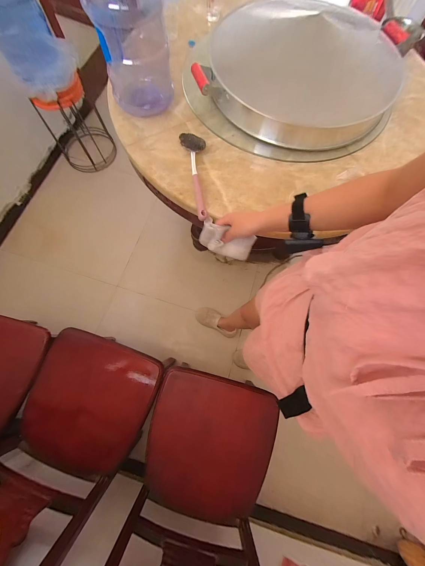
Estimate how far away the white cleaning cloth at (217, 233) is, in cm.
51.1
